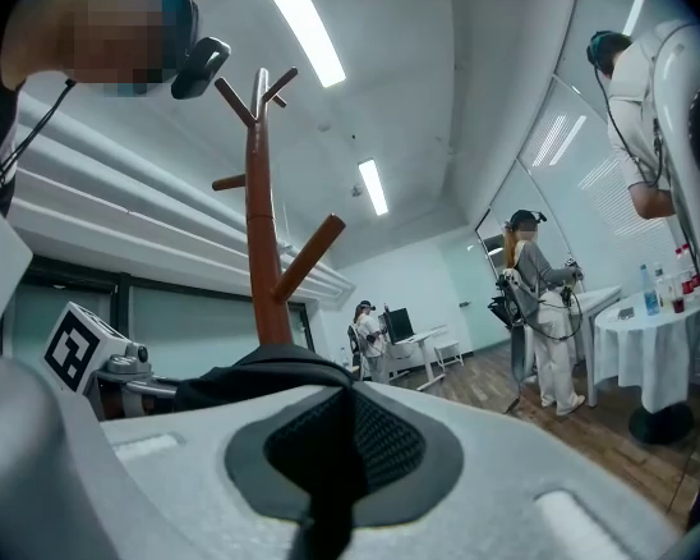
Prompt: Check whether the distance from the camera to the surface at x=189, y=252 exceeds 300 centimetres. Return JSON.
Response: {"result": false}

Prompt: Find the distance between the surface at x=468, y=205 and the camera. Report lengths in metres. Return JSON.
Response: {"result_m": 3.591}

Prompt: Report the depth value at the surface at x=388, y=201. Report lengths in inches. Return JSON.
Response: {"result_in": 157.4}

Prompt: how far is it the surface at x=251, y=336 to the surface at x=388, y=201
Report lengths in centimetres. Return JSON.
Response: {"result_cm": 366.2}

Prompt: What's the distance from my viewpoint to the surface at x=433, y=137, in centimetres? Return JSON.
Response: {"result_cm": 260.1}

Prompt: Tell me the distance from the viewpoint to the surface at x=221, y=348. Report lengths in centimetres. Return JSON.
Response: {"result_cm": 172.8}

